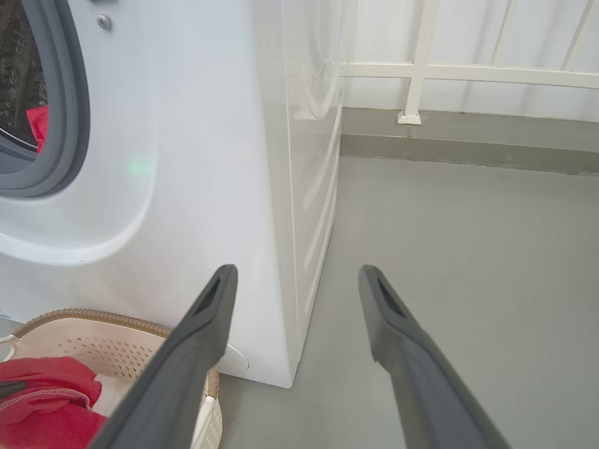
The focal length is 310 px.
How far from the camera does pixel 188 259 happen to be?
252 millimetres

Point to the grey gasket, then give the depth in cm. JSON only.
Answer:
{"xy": [63, 156], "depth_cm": 23.1}

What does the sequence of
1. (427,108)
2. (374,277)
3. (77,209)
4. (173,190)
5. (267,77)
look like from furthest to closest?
(427,108) → (77,209) → (173,190) → (267,77) → (374,277)

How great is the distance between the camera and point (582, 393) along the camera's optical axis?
390 mm

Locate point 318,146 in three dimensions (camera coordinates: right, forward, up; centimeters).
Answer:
(2.1, 33.5, 8.6)

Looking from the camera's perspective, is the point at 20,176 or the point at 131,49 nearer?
the point at 131,49

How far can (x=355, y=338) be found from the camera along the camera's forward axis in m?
0.465

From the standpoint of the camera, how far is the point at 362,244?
62.2cm

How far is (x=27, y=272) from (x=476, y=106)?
3.815 feet

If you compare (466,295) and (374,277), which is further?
(466,295)

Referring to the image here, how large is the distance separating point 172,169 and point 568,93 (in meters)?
1.175

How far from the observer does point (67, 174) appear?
24.5cm

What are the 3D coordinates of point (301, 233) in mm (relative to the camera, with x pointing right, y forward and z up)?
(2, 299, -9)

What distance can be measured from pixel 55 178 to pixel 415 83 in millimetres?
902

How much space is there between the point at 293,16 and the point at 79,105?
0.512ft

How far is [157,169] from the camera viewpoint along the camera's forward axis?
19.9cm

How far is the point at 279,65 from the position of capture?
0.168 m

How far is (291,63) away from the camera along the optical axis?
0.190 metres
